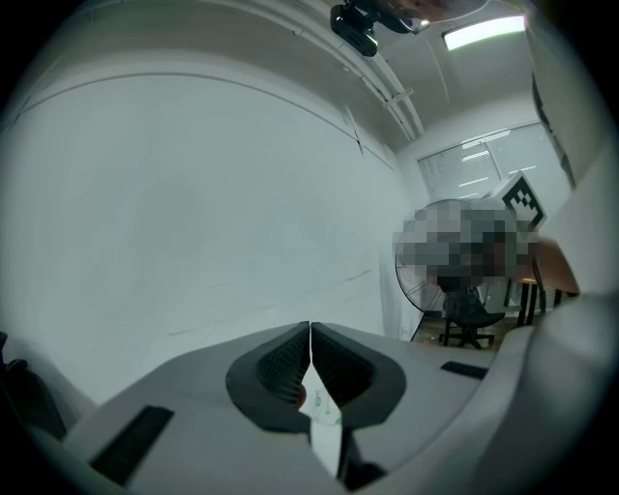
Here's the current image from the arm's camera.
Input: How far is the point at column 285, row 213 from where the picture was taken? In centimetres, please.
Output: 56.0
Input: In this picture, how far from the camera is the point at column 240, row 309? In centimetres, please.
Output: 40.5
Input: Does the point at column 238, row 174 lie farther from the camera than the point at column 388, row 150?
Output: No
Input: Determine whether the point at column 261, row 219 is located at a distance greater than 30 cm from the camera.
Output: Yes
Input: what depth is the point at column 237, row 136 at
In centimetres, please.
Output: 46.1
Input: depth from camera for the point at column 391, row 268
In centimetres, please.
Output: 109.7
